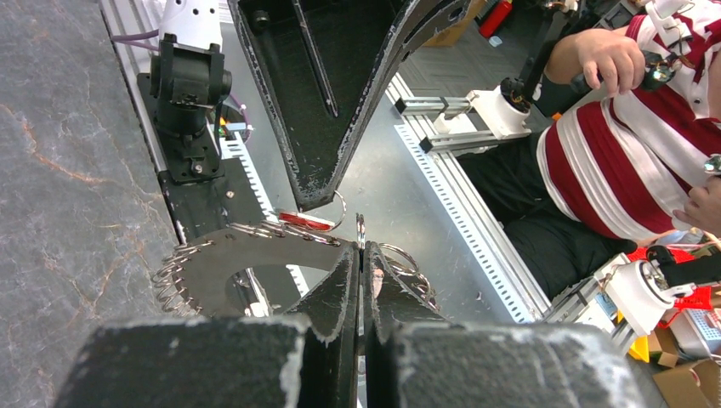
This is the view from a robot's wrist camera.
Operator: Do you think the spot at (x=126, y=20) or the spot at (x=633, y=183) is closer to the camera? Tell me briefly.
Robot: The spot at (x=126, y=20), by the look of it.
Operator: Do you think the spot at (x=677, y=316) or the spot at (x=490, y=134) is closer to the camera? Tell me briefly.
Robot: The spot at (x=490, y=134), by the look of it.
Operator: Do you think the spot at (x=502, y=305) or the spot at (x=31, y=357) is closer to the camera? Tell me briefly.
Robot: The spot at (x=31, y=357), by the look of it.
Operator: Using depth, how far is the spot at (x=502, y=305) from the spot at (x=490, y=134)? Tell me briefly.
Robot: 17.7 inches or so.
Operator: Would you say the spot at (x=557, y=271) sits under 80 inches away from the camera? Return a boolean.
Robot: true
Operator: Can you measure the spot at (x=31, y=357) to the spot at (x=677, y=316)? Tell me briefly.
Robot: Estimated: 112.6 inches.
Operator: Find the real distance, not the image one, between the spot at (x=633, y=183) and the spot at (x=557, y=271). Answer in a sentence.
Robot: My estimate is 9.2 inches.
